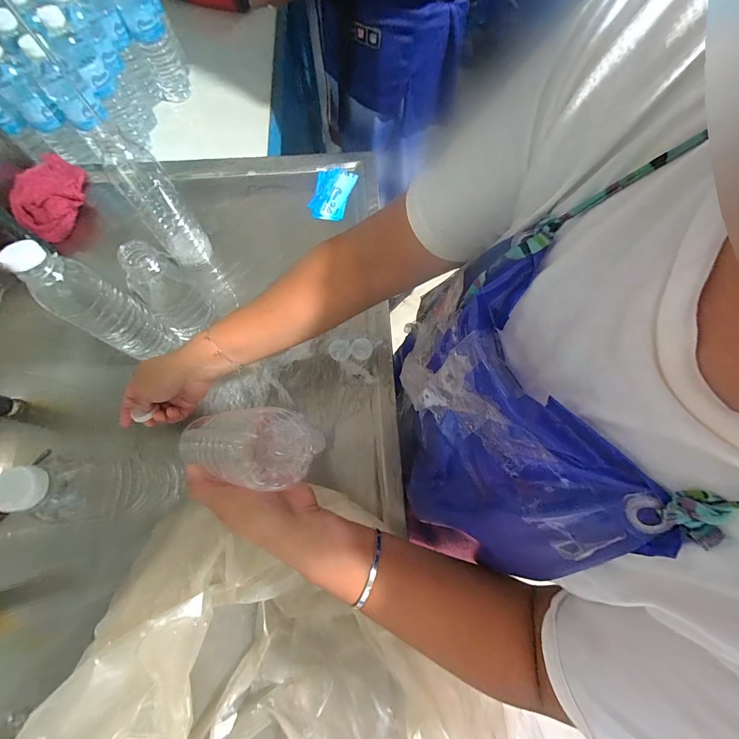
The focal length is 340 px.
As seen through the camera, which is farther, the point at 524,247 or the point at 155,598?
the point at 155,598

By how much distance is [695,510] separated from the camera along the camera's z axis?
0.421ft

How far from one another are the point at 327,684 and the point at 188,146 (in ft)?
3.13

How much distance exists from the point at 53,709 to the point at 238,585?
0.503ft

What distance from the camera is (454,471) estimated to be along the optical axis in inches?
10.46

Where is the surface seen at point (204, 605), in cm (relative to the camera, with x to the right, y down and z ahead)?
(-15.8, 22.5, 32.3)

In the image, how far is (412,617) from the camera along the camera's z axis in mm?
254

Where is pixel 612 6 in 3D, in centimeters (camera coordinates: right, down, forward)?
(11.5, -17.2, 16.1)

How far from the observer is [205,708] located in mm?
369

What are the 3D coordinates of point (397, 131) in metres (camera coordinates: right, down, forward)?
(0.061, -0.515, 0.732)

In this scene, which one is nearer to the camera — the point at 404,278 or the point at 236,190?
the point at 404,278

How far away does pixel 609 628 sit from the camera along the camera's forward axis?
182 mm

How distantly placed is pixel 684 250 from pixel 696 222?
0.01m

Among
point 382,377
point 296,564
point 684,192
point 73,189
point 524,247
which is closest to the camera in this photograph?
point 684,192

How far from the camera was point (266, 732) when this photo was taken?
1.184 feet

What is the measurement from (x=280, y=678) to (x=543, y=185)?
525 mm

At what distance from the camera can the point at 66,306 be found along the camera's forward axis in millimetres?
353

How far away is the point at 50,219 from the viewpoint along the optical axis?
538mm

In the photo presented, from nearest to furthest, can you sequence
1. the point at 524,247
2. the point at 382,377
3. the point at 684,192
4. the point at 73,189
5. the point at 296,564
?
the point at 684,192
the point at 524,247
the point at 296,564
the point at 382,377
the point at 73,189

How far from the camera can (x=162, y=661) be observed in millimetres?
299

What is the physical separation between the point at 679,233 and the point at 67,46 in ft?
2.67

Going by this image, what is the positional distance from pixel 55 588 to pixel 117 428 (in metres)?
0.23

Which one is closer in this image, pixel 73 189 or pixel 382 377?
pixel 382 377
